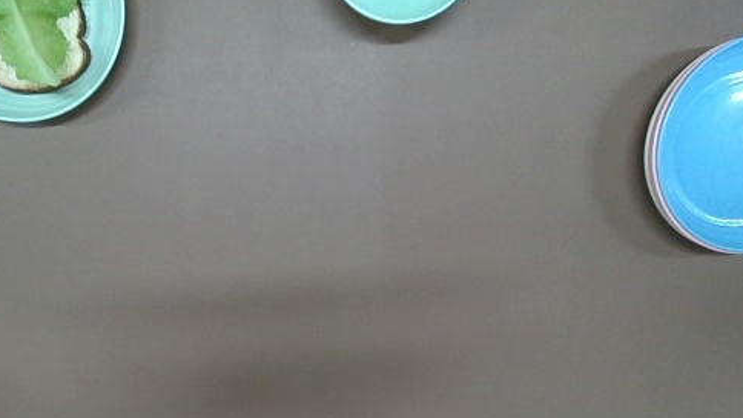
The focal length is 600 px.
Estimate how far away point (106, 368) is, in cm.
61.0
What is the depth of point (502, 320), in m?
0.60
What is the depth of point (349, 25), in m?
0.55
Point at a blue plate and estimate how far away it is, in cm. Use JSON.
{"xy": [723, 146], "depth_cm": 56.7}
